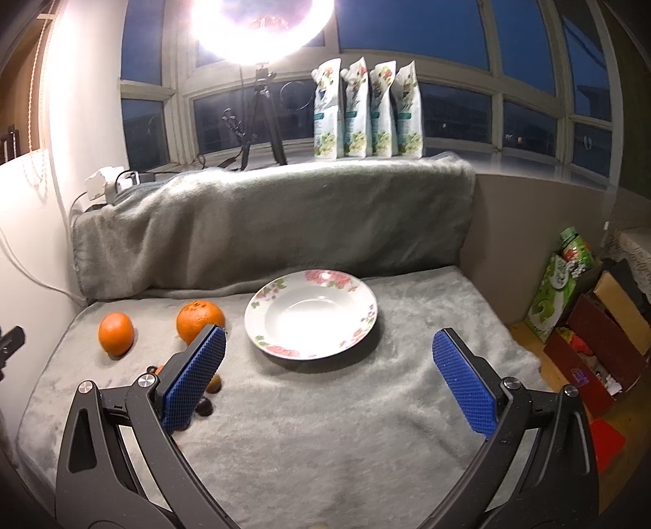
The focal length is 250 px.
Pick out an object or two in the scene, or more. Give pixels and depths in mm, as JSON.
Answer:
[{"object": "blanket-covered backrest", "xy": [264, 220], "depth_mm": 368}, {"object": "floral plate", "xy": [357, 332], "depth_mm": 297}]

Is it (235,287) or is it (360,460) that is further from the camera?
(235,287)

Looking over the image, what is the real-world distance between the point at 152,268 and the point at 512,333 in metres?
0.891

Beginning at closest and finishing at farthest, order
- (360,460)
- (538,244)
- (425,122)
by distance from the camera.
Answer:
(360,460), (538,244), (425,122)

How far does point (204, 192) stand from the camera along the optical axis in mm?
345

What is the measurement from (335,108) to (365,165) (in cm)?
19.2

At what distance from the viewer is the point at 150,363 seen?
0.273 m

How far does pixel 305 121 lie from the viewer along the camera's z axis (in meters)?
1.001

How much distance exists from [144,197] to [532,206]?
76.8cm

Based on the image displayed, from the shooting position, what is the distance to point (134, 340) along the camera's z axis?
308mm

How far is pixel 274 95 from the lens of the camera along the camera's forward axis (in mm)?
926

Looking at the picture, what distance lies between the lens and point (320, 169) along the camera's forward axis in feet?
1.160

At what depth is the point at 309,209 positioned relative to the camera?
0.370 metres

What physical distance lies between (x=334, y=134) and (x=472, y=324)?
0.430 m

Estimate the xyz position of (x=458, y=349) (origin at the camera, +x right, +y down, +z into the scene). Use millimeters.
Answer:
(54, 38, 88)

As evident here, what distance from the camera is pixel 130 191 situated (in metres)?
0.329

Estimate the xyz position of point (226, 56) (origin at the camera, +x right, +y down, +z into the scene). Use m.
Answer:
(-0.182, -0.361, 0.316)

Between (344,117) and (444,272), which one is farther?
(344,117)
